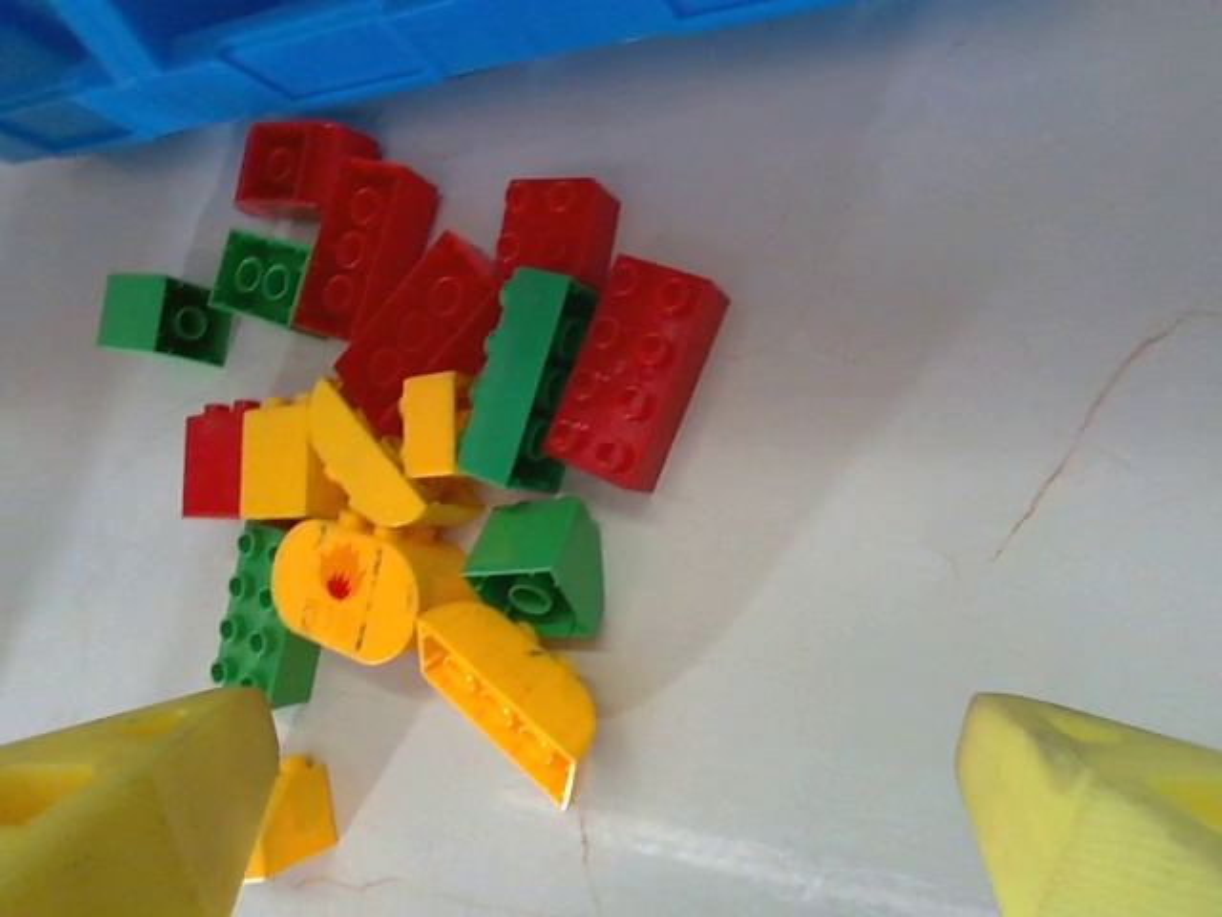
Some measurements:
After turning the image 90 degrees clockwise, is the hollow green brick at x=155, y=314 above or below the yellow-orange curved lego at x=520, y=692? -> above
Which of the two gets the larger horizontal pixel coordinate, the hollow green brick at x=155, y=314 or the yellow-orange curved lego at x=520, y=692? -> the yellow-orange curved lego
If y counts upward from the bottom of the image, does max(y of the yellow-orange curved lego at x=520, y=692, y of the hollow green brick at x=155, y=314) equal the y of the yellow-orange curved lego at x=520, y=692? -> no
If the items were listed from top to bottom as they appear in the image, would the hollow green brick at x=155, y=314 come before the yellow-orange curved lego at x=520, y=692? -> yes
